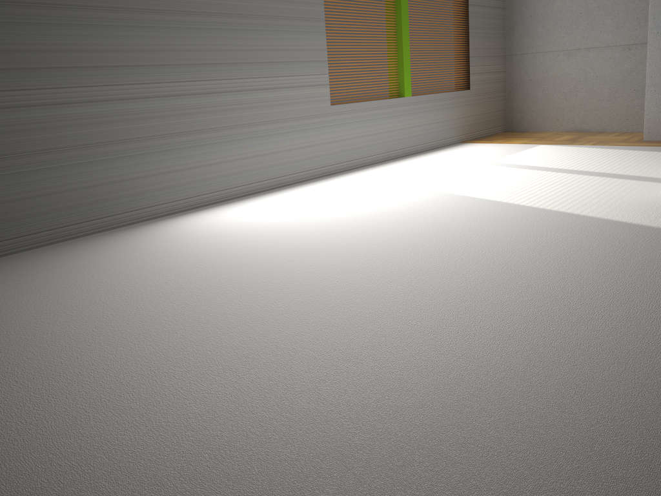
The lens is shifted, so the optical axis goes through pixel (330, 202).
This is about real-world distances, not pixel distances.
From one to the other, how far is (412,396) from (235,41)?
11.8ft

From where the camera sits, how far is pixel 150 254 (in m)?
3.23

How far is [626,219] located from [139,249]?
2817mm

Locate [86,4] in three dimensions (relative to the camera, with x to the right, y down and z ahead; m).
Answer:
(-1.56, -1.26, 3.64)

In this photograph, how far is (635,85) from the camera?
7.19m

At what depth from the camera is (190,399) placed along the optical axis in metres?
1.68

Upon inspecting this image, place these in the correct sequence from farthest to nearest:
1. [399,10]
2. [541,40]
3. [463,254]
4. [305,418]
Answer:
[541,40], [399,10], [463,254], [305,418]

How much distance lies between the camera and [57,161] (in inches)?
141

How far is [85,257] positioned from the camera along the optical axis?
10.7 ft

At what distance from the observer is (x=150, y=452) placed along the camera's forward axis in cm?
144

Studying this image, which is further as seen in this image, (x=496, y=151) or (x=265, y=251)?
(x=496, y=151)

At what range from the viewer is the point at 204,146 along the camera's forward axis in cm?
442

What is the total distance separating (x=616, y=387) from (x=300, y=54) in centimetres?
412

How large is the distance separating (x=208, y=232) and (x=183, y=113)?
43.2 inches

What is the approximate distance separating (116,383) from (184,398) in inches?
10.7

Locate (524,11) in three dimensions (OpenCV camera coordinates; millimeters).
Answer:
(2690, -2639, 7914)

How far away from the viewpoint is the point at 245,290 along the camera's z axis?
100 inches

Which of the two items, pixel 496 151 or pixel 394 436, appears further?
pixel 496 151

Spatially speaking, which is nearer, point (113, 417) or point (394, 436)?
point (394, 436)

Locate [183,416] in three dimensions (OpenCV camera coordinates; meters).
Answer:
(-0.41, 0.60, 1.59)

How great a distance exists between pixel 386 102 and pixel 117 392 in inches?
192

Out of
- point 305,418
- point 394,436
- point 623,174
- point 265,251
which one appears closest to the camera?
point 394,436

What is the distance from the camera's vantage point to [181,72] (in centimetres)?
421
